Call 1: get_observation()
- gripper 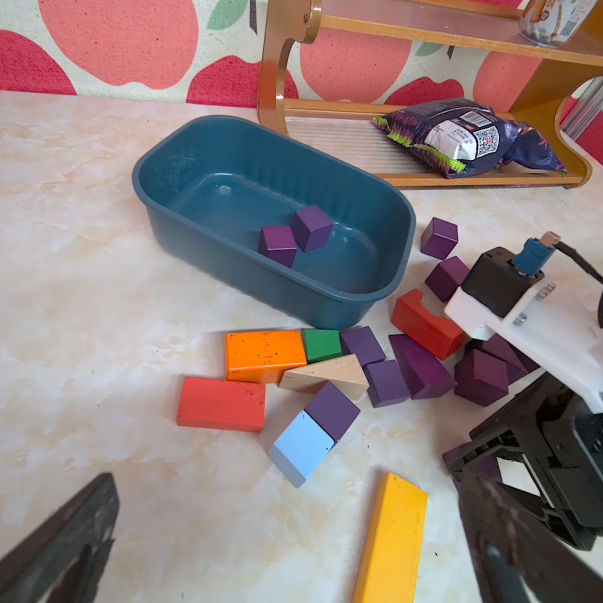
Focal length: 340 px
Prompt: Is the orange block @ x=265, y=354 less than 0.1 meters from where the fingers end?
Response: No

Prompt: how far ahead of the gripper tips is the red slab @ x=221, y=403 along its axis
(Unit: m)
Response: About 0.117 meters

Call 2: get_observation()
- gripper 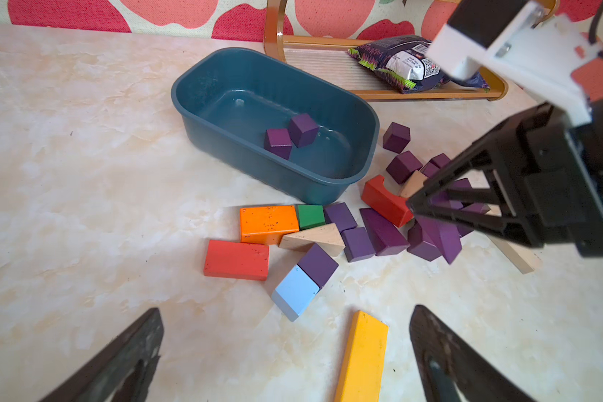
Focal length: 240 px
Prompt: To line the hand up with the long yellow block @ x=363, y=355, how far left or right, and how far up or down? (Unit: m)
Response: 0.068 meters to the right; 0.132 meters down

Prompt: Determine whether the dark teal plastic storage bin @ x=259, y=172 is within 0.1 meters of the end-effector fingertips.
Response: No

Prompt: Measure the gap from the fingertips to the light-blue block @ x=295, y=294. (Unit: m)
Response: About 0.125 meters

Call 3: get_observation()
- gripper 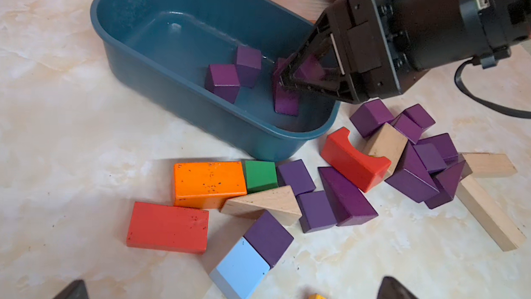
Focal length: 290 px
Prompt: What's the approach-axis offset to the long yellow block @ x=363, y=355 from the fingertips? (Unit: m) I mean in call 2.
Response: About 0.060 meters

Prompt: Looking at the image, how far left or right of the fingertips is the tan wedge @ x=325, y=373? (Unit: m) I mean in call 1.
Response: 0.030 meters to the right

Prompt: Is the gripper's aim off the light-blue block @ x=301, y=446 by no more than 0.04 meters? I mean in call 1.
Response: No

